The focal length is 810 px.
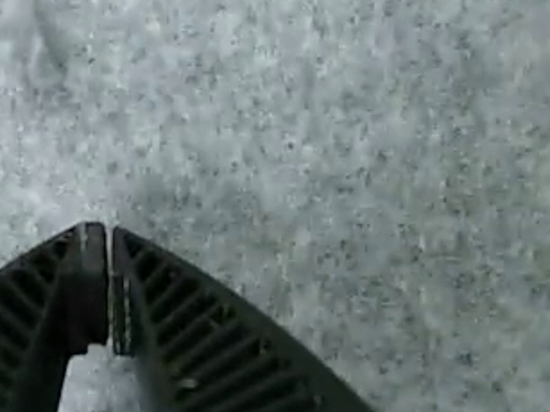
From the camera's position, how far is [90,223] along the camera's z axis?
131 mm

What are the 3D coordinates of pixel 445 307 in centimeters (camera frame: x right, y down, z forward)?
(2.7, 1.6, 14.0)

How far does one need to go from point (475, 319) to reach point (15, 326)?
0.074 m

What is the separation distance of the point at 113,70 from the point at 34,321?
4.7 cm

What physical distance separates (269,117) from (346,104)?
1.3 cm

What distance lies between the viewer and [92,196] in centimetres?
13.4

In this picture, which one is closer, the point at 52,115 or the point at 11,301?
the point at 11,301

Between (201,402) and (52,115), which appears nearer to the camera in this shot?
(201,402)

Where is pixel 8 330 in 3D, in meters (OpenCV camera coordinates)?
(-0.035, 0.017, 0.105)

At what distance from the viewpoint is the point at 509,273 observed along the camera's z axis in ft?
0.461

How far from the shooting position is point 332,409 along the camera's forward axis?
3.75 inches

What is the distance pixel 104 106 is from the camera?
0.134 metres

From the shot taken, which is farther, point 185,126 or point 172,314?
point 185,126

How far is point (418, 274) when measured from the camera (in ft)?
0.457

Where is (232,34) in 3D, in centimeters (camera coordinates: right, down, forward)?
(-0.7, -2.9, 13.6)

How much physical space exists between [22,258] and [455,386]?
7.1 centimetres

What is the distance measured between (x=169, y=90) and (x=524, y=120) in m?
0.058

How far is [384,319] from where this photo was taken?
13.9cm

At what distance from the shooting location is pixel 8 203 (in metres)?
0.133

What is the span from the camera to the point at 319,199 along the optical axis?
0.137 metres

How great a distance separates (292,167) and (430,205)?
0.90 inches
